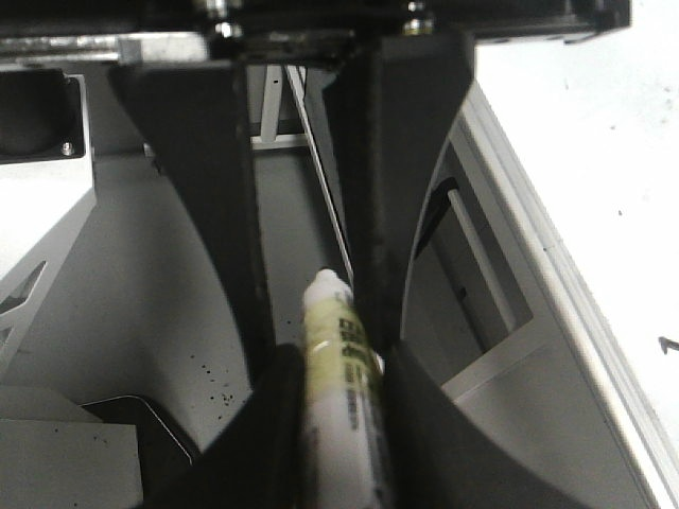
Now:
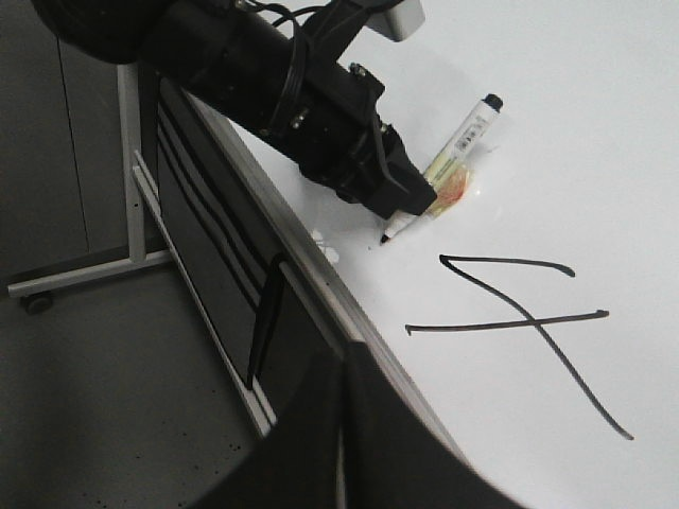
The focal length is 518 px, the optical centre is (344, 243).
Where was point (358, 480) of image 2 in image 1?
on the gripper
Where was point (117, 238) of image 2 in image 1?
[251, 113]
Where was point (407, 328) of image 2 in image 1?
[661, 338]
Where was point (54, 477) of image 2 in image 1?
[168, 333]
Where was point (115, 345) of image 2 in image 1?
hidden
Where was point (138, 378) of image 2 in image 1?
hidden
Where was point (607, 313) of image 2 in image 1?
out of view
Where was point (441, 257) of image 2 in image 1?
out of view
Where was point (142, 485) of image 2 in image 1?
[244, 359]
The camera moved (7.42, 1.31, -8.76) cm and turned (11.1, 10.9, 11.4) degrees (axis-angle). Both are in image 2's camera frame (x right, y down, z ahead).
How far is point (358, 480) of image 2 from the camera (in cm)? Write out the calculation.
In image 1: it moves with the camera, so can't triangulate
Depth ≈ 7.1 cm
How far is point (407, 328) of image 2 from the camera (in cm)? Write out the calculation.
In image 1: (661, 338)
Lens distortion: small
With the camera's turn undone = (661, 338) rotated by (-11.1, -10.9, -11.4) degrees = (570, 379)
Shift in x = 570 - 407 = 163 px
Pixels from centre = 570 - 344 = 226 px
Depth = (focal length * move right - pixels from centre * move ahead) / shift = (518 * 7.42 - 226 * (-8.76)) / 163 = (3843.56 - (-1979.76)) / 163 = 5823.32 / 163 = 35.7 cm
